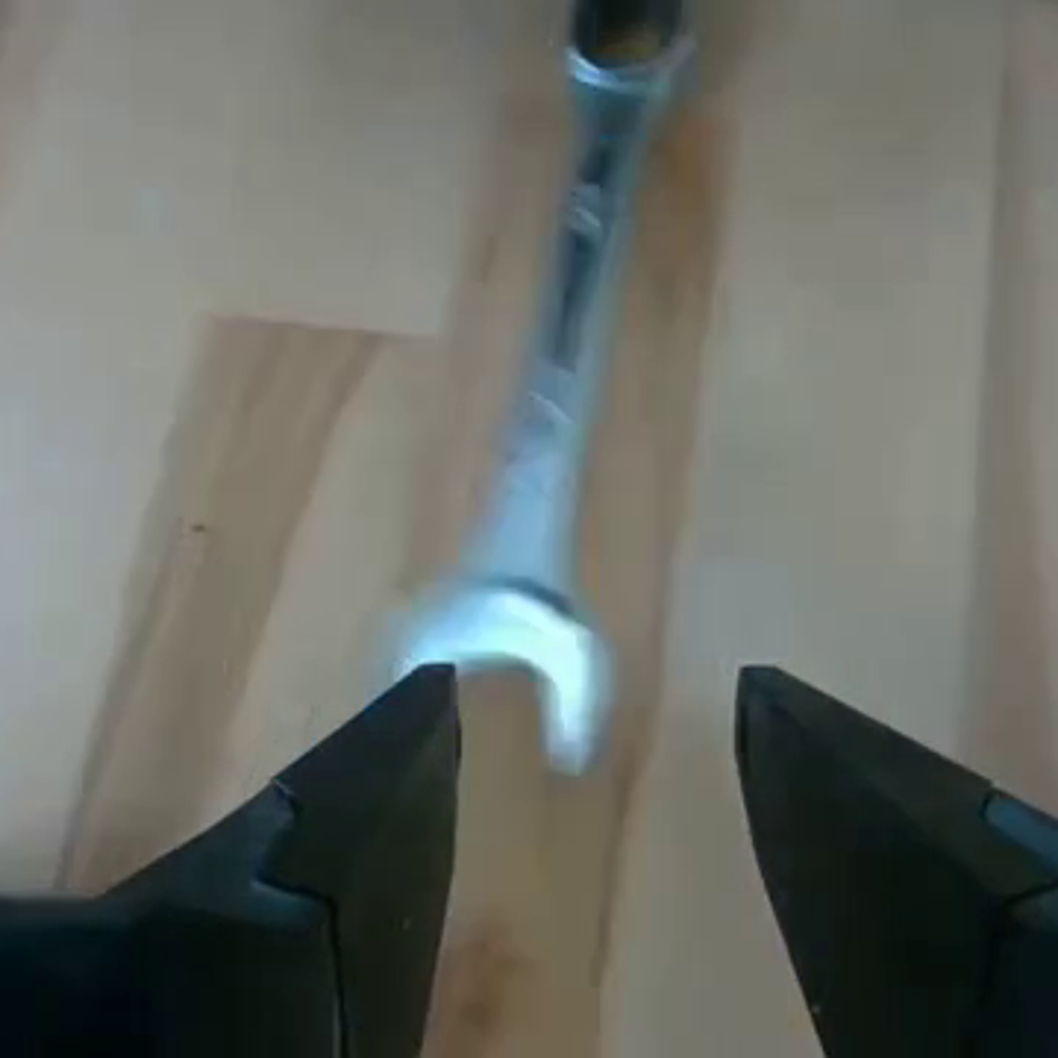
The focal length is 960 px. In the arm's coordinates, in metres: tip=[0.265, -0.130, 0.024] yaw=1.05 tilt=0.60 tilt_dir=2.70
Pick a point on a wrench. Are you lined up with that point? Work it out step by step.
Wrench: at (501, 618)
Going straight down, the gripper lands at: (595, 722)
Gap right in the picture: about -0.014 m
Gap up in the picture: about 0.016 m
Picture right, in the arm's axes = (cos(yaw), sin(yaw)) = (cos(1.05), sin(1.05)) = (0.498, 0.867)
Picture up, in the arm's axes = (-sin(yaw), cos(yaw)) = (-0.867, 0.498)
Move = gap right * picture right + gap up * picture up = -0.014 * (0.498, 0.867) + 0.016 * (-0.867, 0.498) = (-0.021, -0.004) m
Goal = tip + move = (0.265, -0.130) + (-0.021, -0.004) = (0.244, -0.134) m
Length of the move = sqrt((-0.021)^2 + (-0.004)^2) = 0.021 m
Lined up (within 0.02 m)? 0.021 >= 0.02, so no
